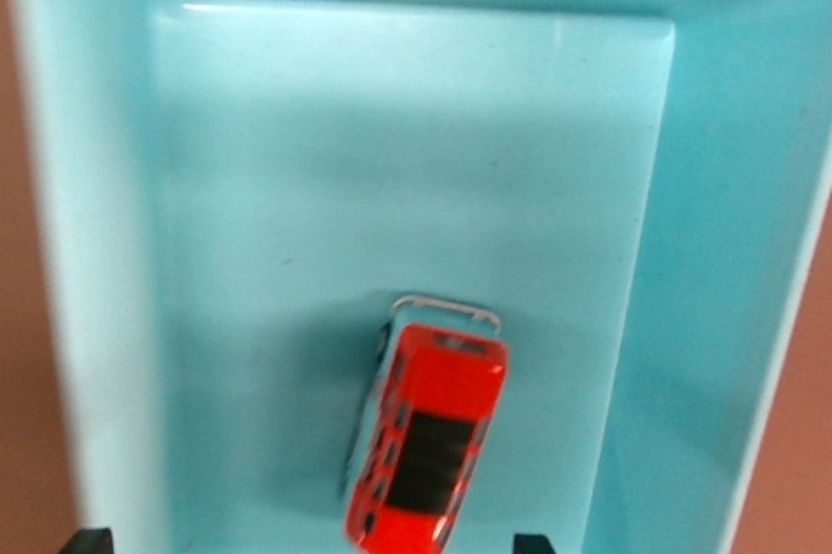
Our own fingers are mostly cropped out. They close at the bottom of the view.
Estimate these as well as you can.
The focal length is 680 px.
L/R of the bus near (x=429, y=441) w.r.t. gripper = Right.
